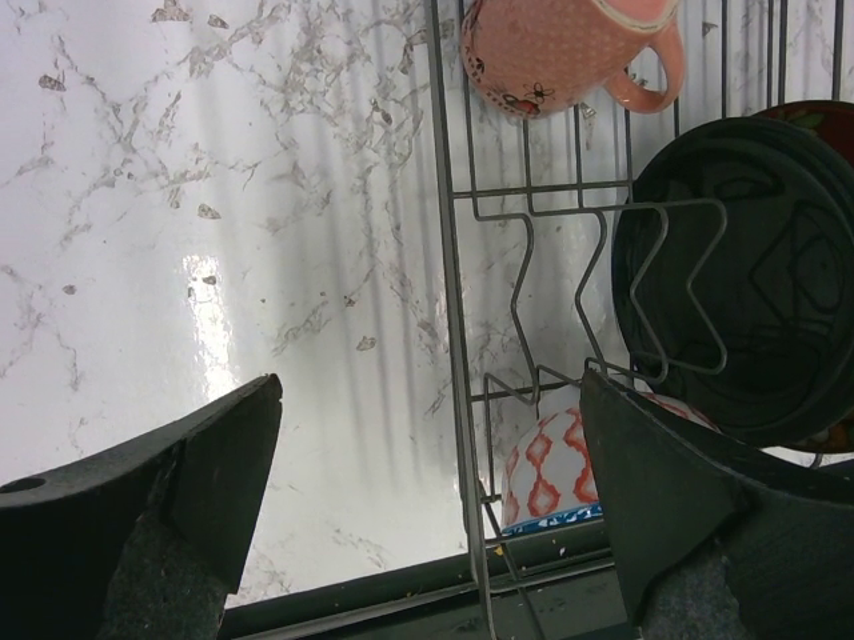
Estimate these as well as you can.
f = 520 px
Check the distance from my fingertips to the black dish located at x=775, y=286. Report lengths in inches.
7.0 inches.
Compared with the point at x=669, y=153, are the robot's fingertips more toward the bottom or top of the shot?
Bottom.
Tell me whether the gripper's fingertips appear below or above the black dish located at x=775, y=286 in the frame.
Below.
